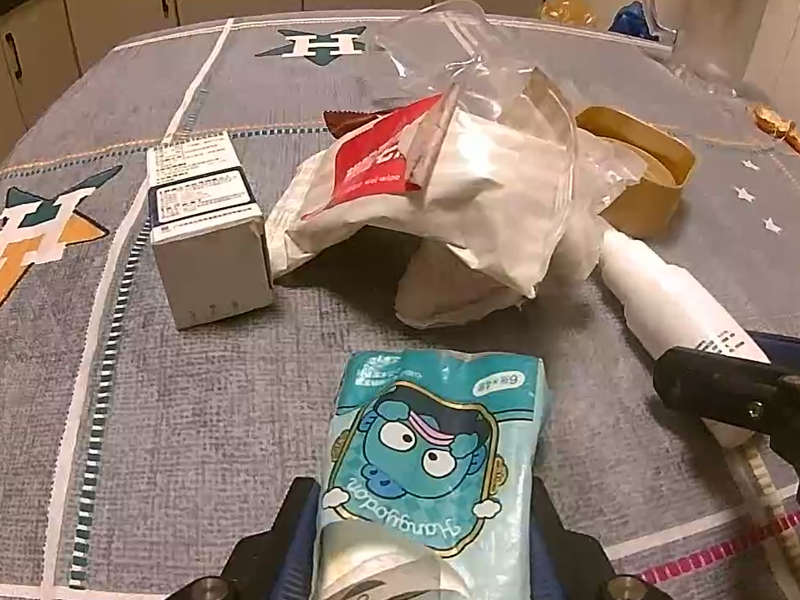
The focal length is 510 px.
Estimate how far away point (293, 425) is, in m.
0.142
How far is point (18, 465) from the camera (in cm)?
12.1
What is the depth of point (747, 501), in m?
0.135
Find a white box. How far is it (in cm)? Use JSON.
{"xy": [206, 238], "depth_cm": 14.0}
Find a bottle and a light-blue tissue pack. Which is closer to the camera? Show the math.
Bottle: pixel (665, 306), depth ≈ 15.7 cm
Light-blue tissue pack: pixel (420, 577), depth ≈ 9.6 cm
Depths: 9.6 < 15.7
Closer: light-blue tissue pack
